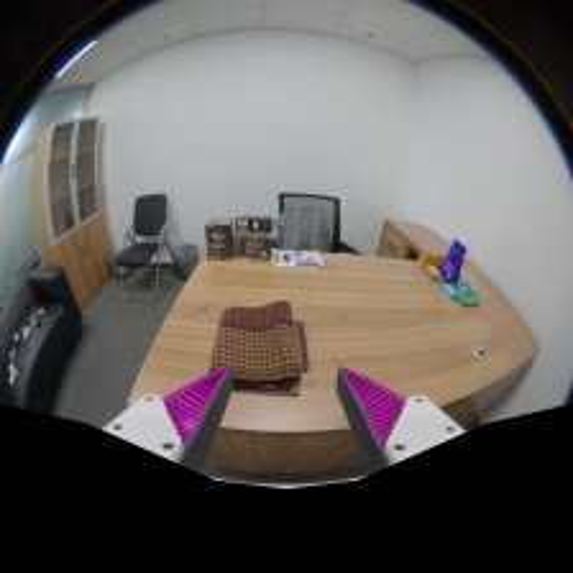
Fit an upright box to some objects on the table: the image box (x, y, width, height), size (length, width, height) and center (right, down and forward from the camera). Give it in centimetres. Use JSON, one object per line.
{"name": "brown checkered cloth", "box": [210, 302, 100, 94], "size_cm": [19.7, 19.1, 6.2], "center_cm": [-5.2, 12.4, 46.5]}

